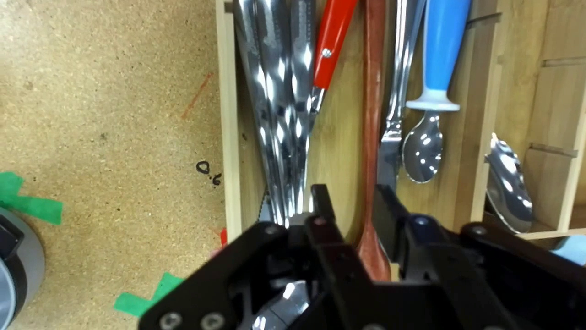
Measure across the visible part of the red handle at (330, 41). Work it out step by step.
Real size ≈ 1.4 cm
Opposite edges: (318, 37), (341, 45)
Size in pixels = sqrt((341 - 318)^2 + (45 - 37)^2) = 24 px
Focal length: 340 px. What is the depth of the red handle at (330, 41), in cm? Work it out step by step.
Distance from the camera = focal length * real size / size in pixels = 340 * 1.4 / 24 = 19.8 cm
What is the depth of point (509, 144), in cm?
22.9
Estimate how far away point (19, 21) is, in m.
0.273
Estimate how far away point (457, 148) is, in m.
0.206
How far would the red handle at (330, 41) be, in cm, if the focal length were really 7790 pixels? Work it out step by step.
Distance from the camera = focal length * real size / size in pixels = 7790 * 1.4 / 24 = 454.4 cm
